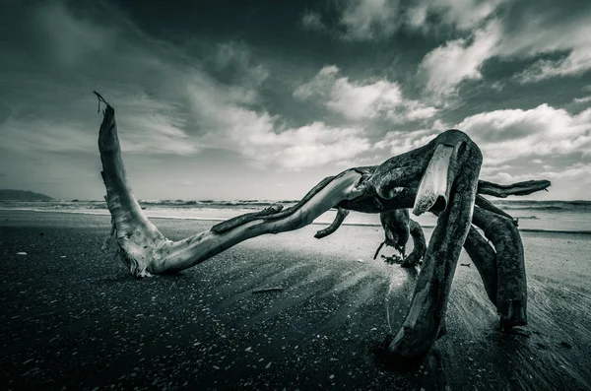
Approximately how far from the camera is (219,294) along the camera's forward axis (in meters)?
2.94

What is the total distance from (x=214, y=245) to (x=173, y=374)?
1697 mm

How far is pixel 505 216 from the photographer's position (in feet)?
7.76

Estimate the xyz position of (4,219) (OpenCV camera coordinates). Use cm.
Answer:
(-1464, 119, 1210)

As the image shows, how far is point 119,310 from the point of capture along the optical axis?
245 cm

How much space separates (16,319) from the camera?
2.18 metres

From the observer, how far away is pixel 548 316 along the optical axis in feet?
8.13

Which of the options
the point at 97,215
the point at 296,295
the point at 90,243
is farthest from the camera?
the point at 97,215

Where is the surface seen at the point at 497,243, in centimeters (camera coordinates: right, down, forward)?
(186, 44, 221)

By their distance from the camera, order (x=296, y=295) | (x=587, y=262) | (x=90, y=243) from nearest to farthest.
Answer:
(x=296, y=295), (x=587, y=262), (x=90, y=243)

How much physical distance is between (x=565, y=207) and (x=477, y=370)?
27.0m

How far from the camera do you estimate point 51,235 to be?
7.05m

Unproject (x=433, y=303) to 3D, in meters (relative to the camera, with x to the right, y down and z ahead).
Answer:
(0.90, 0.70, 1.56)

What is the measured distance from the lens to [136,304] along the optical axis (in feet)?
8.53

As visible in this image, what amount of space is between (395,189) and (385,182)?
112 millimetres

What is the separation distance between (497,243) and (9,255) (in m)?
7.59

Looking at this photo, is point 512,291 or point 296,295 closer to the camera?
point 512,291

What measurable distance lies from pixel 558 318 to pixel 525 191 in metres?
1.48

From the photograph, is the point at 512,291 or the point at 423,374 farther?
the point at 512,291

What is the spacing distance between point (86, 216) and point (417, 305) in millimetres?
18596

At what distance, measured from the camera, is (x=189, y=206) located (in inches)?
1133

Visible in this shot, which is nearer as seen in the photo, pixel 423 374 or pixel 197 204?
pixel 423 374

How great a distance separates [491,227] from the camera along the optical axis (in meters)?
2.34
